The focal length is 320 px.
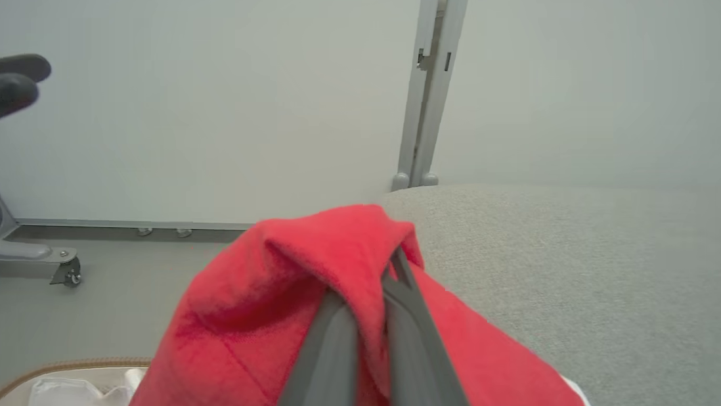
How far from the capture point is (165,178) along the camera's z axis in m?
0.723

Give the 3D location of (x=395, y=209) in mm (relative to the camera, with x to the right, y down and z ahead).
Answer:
(47, 9, 434)

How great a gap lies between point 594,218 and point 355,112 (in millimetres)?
459

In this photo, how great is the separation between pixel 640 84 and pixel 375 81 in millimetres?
564

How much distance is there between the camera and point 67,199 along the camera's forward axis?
28.93 inches

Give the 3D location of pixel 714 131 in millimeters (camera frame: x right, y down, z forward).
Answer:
(846, -171, 732)

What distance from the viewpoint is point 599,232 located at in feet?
1.209

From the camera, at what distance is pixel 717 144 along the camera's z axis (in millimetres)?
751

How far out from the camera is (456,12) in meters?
0.590

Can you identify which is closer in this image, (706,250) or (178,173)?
(706,250)

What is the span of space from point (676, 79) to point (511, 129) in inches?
14.10

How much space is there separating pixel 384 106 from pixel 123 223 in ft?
2.253

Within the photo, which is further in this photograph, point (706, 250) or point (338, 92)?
point (338, 92)

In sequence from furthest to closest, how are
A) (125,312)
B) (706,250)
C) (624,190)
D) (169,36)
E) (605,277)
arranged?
(125,312) > (169,36) > (624,190) > (706,250) > (605,277)

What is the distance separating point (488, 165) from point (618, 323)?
0.543m

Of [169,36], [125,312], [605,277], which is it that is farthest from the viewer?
[125,312]

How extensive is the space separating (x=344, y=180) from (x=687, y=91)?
0.783 meters

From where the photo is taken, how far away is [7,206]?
0.732 metres

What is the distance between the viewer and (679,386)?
0.704ft

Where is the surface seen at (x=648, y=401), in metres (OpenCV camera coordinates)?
(0.197, 0.135, 0.207)

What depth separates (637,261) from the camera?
324 millimetres

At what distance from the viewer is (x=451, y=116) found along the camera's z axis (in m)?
0.693

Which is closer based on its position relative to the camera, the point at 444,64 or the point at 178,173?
the point at 444,64
